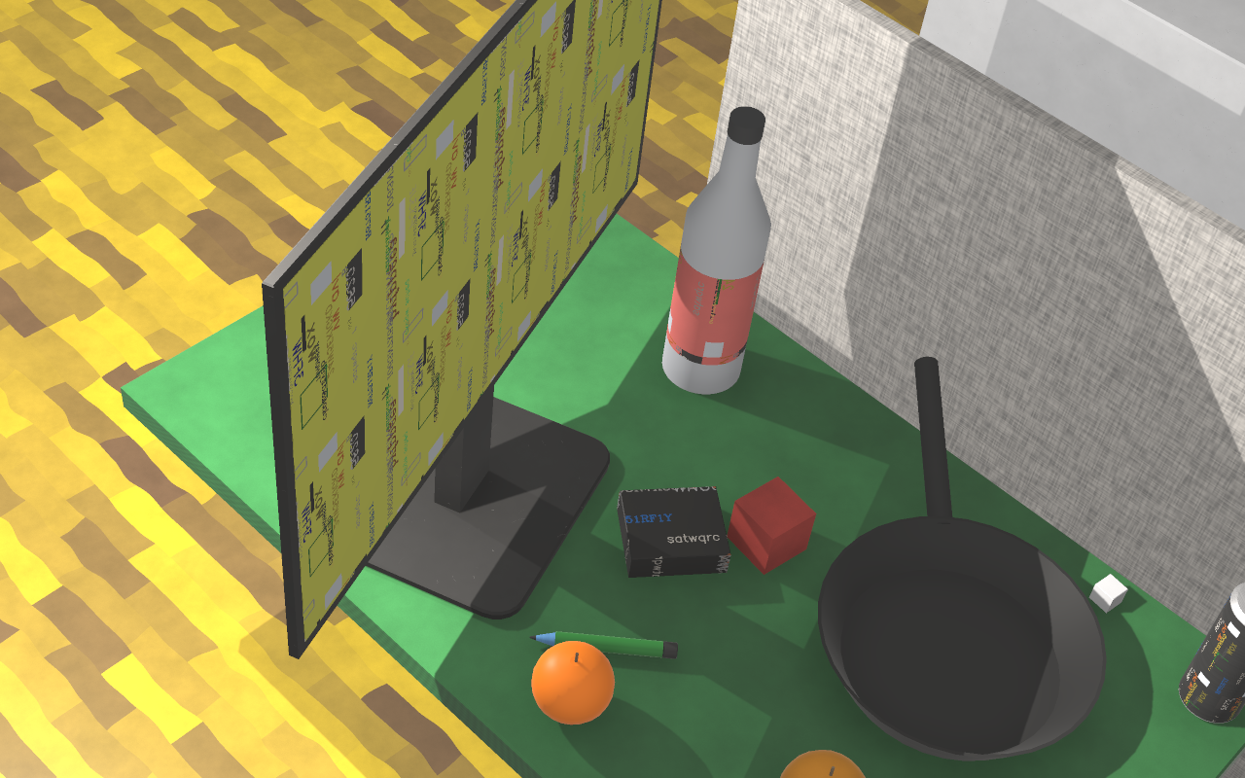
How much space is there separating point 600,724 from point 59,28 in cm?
243.1

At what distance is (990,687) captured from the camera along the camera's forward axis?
1.472 metres

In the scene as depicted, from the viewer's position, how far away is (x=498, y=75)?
119.5 centimetres

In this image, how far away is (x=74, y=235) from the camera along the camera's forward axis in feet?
9.865

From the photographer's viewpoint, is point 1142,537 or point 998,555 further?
point 1142,537

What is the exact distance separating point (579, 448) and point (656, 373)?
131 millimetres

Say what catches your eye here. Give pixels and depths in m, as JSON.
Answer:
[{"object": "cube", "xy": [770, 525], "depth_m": 1.507}, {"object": "bottle", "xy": [720, 266], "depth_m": 1.552}]

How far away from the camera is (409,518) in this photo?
152.5cm

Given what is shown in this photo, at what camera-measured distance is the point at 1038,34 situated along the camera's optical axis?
318.5 cm

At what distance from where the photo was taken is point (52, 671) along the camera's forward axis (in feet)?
7.963

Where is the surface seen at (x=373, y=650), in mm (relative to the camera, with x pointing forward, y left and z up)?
(2501, 352, -369)

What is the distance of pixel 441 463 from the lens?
1.499 m

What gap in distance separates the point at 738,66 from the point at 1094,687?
0.950 m

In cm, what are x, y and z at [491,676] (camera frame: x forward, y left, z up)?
(143.7, 10.6, -23.3)

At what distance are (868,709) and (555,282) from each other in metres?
0.440

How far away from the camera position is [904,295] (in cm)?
210.2

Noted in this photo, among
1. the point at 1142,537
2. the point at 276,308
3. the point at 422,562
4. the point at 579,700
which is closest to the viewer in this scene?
the point at 276,308
